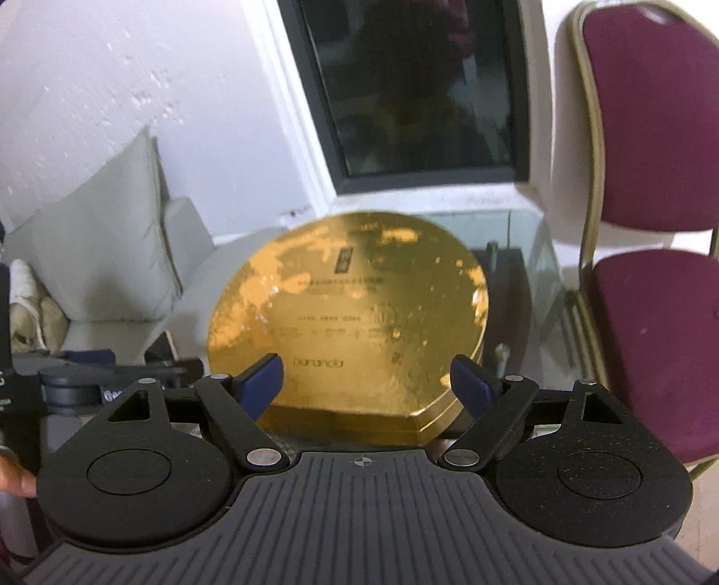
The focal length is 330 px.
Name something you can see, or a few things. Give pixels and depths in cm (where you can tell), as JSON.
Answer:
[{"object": "maroon chair", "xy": [652, 288], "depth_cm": 42.8}, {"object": "glass table", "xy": [535, 270]}, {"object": "large round gold box", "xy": [351, 315], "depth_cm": 40.8}]

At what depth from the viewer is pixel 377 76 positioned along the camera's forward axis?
64.1 centimetres

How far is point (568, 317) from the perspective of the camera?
488 millimetres

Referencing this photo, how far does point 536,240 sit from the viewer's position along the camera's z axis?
62.5cm

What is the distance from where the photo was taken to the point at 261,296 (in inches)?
18.22

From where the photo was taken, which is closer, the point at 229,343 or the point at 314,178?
the point at 229,343

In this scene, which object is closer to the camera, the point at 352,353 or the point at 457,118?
the point at 352,353

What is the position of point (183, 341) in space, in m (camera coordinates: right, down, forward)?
(-0.348, 0.101, 0.562)

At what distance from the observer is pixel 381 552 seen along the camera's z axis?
0.037 m

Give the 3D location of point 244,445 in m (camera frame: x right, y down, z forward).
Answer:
(-0.026, 0.033, 0.061)

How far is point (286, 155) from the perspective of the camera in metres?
0.670

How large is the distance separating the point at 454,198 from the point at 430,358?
512 millimetres

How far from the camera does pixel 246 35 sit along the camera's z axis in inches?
19.41

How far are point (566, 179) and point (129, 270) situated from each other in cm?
98.1

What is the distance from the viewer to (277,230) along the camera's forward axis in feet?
2.578

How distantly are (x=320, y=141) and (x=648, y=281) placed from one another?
761mm

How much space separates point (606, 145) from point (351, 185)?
1.973 feet
